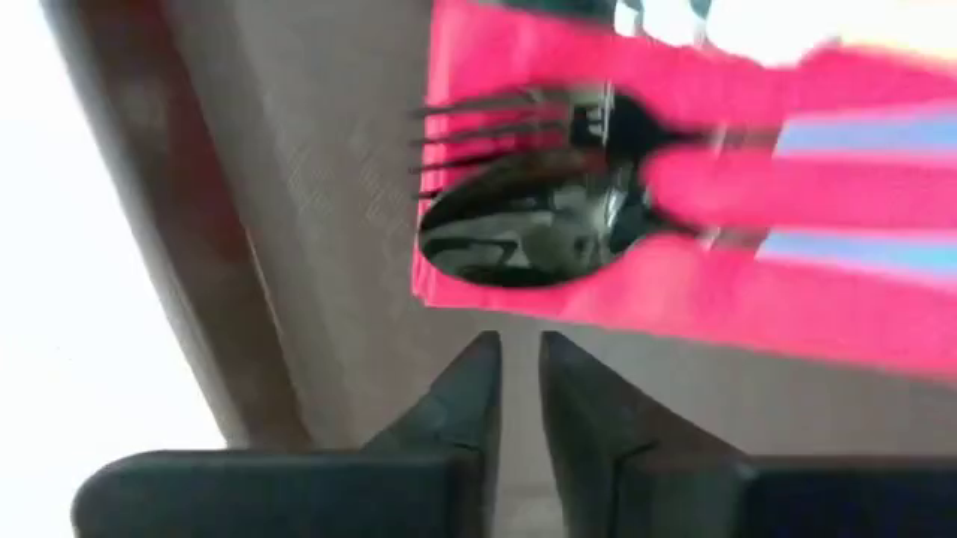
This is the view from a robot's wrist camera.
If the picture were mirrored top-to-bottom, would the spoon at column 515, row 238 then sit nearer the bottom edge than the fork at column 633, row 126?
no
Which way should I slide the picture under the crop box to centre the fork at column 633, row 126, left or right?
left
